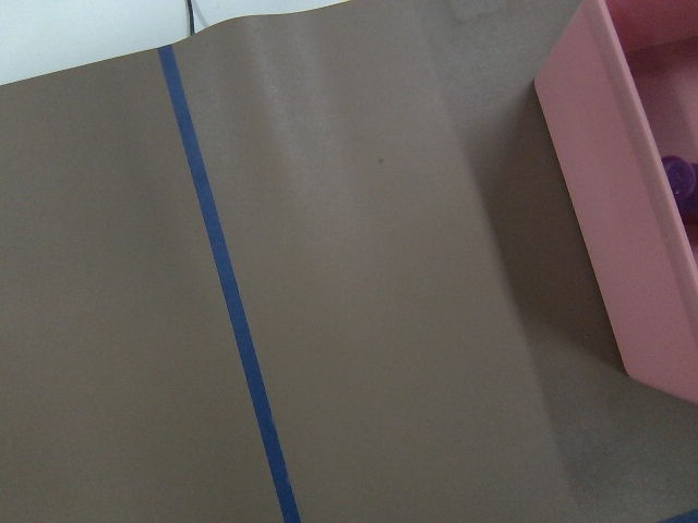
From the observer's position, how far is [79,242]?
1.085ft

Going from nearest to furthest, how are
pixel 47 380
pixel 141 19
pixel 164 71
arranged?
pixel 47 380 → pixel 164 71 → pixel 141 19

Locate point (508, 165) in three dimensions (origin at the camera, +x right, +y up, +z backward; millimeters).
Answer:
(110, 69, -350)

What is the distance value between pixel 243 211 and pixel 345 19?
0.154 metres

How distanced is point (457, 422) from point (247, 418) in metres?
0.136

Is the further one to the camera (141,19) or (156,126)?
(141,19)

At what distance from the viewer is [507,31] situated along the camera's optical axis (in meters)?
0.360

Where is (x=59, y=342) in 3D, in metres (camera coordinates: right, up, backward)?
(-0.186, -0.050, -0.324)

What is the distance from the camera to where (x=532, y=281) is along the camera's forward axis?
0.343 m

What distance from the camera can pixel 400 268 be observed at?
1.113 ft

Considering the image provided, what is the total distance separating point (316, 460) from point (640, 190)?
9.71 inches

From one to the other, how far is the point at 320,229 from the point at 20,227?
0.195 m

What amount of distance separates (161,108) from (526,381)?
0.305 meters

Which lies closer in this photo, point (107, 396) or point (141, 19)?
point (107, 396)

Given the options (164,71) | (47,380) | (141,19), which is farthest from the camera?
(141,19)

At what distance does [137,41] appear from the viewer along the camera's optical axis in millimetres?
457

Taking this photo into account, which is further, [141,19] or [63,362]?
[141,19]

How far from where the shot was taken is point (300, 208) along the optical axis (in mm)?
340

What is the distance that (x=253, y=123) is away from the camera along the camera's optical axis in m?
0.344

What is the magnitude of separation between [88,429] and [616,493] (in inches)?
13.51

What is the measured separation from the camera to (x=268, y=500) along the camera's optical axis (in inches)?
12.64

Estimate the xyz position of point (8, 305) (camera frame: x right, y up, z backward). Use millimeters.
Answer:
(-219, -26, -325)

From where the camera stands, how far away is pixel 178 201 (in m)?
0.337
